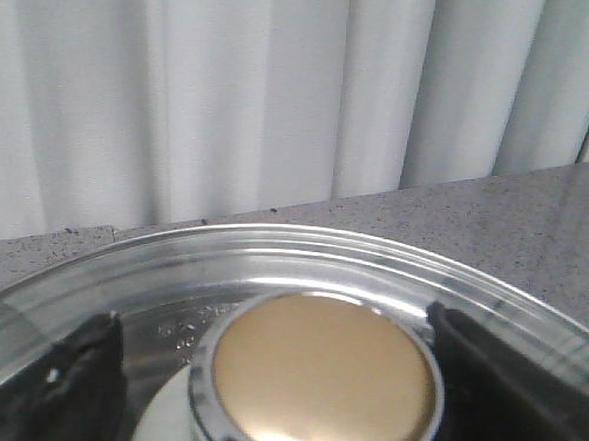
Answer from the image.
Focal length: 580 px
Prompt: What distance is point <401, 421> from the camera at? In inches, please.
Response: 3.3 in

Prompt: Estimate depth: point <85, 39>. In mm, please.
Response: 392 mm

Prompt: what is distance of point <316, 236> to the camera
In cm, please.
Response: 22.3 cm

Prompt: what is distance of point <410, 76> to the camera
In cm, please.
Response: 49.9 cm

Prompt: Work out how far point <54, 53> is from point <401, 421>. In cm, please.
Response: 37.5 cm

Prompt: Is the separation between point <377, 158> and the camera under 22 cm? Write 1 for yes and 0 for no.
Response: 0

